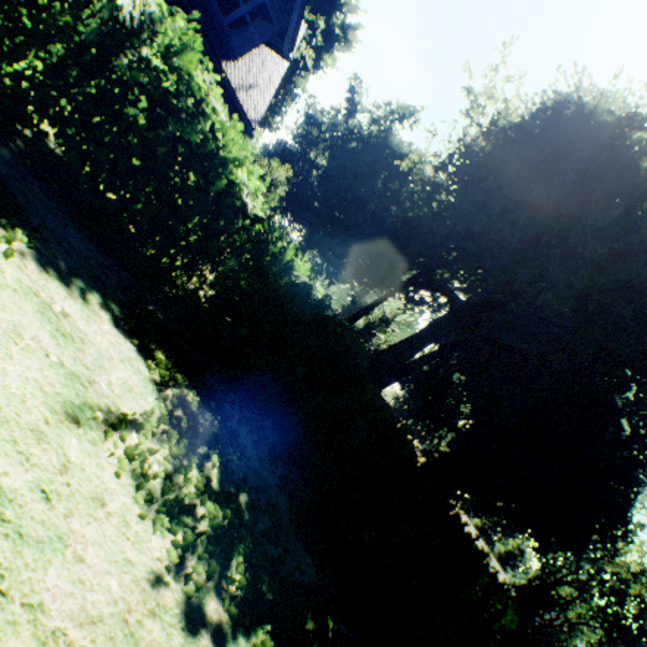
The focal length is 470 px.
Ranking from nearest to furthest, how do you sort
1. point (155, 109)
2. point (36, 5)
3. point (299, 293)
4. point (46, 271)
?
point (46, 271), point (36, 5), point (155, 109), point (299, 293)

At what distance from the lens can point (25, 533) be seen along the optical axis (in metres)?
2.31

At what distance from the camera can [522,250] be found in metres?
34.0

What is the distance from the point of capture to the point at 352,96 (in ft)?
199

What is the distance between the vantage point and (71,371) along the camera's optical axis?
3.63 metres

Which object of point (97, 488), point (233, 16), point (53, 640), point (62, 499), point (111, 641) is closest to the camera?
point (53, 640)

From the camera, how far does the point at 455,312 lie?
41.3 m

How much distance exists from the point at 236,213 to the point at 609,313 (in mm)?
29065

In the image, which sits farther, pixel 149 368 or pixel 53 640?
pixel 149 368

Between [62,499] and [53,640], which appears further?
[62,499]

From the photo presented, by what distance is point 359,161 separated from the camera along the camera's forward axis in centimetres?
6016

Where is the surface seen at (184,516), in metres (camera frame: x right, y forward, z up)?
(-1.20, 3.88, -1.66)

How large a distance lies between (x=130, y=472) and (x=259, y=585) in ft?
6.68

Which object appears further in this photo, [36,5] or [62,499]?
[36,5]

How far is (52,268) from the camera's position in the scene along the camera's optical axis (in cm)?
434

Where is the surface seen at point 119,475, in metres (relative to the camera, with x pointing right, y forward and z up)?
(-1.54, 3.38, -1.15)

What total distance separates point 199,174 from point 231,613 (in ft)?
17.1

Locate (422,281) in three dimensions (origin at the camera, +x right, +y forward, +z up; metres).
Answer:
(9.02, 44.77, 3.79)

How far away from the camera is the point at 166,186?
5.95 m

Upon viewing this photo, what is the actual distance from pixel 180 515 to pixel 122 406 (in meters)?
1.09

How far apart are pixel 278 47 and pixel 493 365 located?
36.2 m

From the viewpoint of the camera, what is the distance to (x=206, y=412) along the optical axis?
20.0 feet

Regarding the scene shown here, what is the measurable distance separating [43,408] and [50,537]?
36.4 inches
